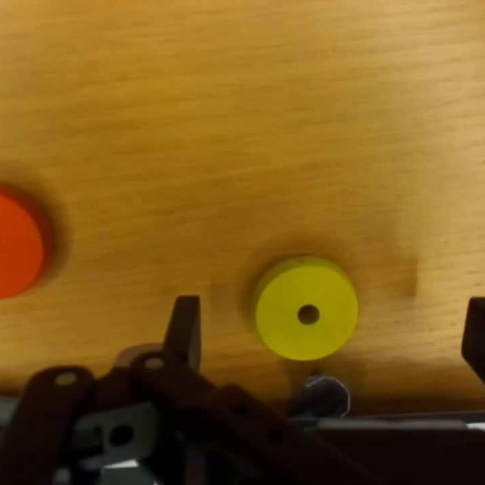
Input: Please state where the yellow disc is relative to the camera as three numbers (x, y, z) in cm, using axes x right, y down, z forward.
Output: [2.3, 2.1, 17.3]
